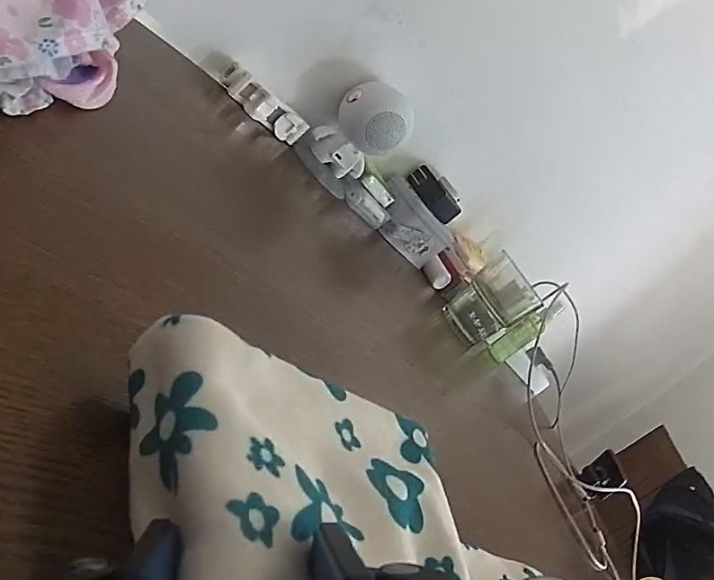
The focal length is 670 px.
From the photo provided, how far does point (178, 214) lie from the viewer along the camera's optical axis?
0.35 m

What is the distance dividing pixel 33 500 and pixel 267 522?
62 mm

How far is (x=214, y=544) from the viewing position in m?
0.13

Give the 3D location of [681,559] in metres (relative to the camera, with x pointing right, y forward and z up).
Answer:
(0.695, 1.194, -0.523)

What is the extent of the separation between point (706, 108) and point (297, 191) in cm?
76.5

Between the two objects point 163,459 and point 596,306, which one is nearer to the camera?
point 163,459

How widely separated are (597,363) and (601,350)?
1.82 inches

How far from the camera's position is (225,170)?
1.567 feet

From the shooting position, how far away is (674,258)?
4.076 ft

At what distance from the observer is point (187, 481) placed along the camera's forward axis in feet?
0.49

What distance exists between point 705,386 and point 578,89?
1085mm

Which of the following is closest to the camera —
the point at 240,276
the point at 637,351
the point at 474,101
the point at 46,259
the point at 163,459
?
the point at 163,459

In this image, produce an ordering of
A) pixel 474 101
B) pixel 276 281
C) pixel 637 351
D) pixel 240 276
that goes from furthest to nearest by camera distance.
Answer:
pixel 637 351 > pixel 474 101 > pixel 276 281 > pixel 240 276

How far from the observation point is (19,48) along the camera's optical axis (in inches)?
10.04

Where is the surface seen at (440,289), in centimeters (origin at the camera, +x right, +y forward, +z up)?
(11.2, 89.5, 0.2)

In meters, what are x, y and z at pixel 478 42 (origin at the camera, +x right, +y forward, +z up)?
(0.155, 0.770, 0.302)

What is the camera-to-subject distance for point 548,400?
3.613 feet

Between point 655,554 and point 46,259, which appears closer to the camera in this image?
point 46,259

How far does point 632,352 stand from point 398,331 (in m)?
1.05

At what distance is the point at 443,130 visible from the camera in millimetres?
846

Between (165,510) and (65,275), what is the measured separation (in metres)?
0.12

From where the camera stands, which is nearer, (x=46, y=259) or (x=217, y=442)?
(x=217, y=442)

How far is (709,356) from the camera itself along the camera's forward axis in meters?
1.62
